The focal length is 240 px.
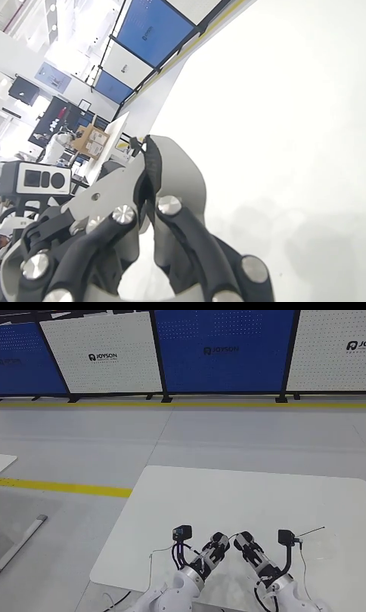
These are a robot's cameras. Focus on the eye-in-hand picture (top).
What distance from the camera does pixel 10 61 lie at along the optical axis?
406.8 cm

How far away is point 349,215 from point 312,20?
237mm

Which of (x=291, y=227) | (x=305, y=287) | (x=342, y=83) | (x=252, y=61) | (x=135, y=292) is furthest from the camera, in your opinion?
(x=252, y=61)

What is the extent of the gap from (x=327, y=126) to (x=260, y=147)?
6.2 cm

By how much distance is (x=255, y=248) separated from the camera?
196 millimetres

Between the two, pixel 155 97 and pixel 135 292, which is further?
pixel 155 97

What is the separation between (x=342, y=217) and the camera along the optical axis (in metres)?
0.161

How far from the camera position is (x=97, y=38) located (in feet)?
18.179

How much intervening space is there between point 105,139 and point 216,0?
205.0cm

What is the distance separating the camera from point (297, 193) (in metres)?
0.193

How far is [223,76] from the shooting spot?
0.410 meters

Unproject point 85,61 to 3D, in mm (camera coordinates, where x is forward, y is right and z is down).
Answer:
(5543, -2522, -2338)

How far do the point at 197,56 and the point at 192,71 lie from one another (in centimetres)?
6.3

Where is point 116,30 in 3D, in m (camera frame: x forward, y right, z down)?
(3.422, -1.044, -1.883)

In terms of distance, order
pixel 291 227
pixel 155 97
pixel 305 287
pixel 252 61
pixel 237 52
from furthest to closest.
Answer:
pixel 155 97 → pixel 237 52 → pixel 252 61 → pixel 291 227 → pixel 305 287

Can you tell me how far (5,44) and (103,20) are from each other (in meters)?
2.466

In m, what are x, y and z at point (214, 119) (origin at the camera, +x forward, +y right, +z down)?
(0.358, 0.047, -0.048)

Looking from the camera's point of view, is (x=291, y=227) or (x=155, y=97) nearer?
(x=291, y=227)

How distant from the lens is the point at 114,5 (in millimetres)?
5550

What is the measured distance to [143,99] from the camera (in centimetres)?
393.0

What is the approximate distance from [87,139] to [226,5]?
2184 millimetres

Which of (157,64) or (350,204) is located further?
(157,64)

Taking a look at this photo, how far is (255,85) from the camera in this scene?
31.4 centimetres
